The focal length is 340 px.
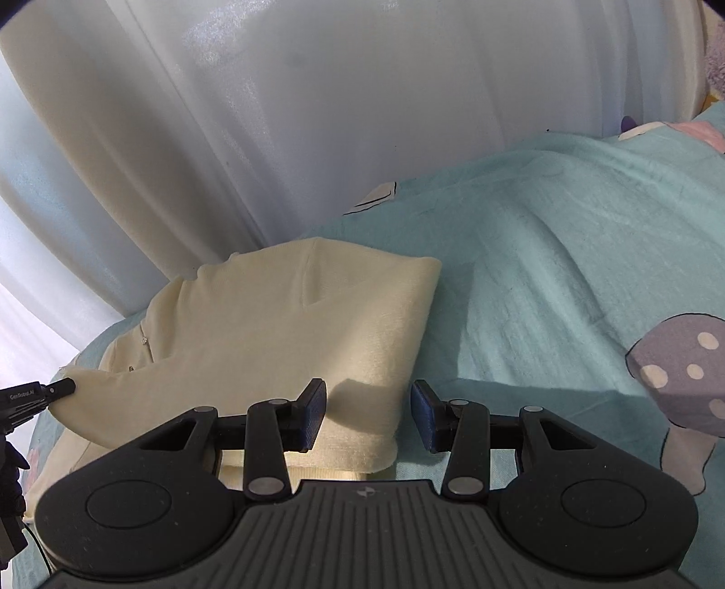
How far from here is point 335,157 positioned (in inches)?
14.78

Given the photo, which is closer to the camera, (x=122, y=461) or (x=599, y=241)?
(x=122, y=461)

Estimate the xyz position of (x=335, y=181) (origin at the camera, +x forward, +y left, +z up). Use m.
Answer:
(0.399, 0.036, 0.161)

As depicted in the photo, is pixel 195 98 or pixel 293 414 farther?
pixel 195 98

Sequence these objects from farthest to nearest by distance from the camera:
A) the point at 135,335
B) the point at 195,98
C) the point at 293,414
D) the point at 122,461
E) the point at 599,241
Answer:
1. the point at 135,335
2. the point at 195,98
3. the point at 599,241
4. the point at 293,414
5. the point at 122,461

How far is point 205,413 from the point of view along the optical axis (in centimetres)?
8.5

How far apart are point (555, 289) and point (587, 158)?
0.141 m

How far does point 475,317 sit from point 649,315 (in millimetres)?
101

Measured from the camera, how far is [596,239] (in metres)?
0.172

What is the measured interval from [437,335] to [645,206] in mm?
173

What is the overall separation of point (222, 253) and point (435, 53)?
361 mm

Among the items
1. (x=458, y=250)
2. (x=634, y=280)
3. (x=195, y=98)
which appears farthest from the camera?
(x=195, y=98)

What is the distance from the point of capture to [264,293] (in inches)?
11.03

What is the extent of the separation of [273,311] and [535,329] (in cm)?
18.8

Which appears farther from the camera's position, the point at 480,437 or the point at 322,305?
the point at 322,305

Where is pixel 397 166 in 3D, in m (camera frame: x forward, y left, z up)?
(0.391, -0.039, 0.178)

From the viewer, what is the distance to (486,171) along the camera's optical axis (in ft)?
0.864

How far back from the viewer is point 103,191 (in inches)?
11.56

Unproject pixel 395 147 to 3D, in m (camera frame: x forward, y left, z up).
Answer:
(0.373, -0.037, 0.196)

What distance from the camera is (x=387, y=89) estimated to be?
0.319m

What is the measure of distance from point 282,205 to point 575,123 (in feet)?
1.341

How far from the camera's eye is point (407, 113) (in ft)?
1.119

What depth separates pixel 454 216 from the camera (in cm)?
24.1
